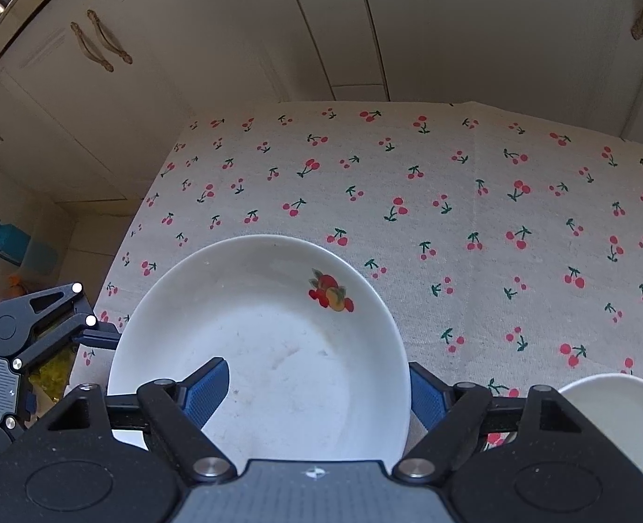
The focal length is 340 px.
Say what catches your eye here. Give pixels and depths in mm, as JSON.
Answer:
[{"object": "teal jug", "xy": [18, 245], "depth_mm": 1055}]

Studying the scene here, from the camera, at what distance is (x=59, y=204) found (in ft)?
4.02

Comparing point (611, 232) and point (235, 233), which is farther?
point (235, 233)

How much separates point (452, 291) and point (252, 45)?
457 millimetres

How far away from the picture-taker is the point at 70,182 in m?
1.03

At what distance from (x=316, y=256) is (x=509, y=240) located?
0.11 meters

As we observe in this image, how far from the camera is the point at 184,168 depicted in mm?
298

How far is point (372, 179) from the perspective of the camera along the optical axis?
230mm

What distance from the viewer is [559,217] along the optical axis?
17.9 cm

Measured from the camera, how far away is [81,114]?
64.7cm

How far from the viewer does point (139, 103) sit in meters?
0.60

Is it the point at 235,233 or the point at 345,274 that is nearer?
the point at 345,274

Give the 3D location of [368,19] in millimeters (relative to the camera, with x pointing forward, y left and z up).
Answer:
(361, -60, 308)

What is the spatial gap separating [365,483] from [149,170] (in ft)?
3.22

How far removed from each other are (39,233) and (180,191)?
138.0 centimetres

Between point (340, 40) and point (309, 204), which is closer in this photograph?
point (309, 204)

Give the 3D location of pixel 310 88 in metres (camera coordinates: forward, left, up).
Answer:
(0.502, 0.017, 0.274)

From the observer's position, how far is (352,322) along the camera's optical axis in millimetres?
155
